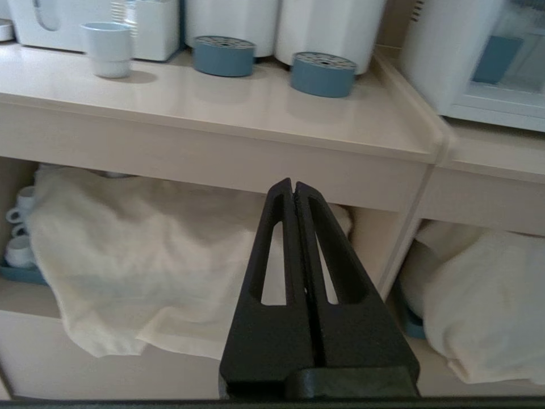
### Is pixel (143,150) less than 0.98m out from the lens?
Yes.

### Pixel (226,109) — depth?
0.557m.

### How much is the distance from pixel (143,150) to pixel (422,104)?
0.446m.

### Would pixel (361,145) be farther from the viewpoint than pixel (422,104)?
No.

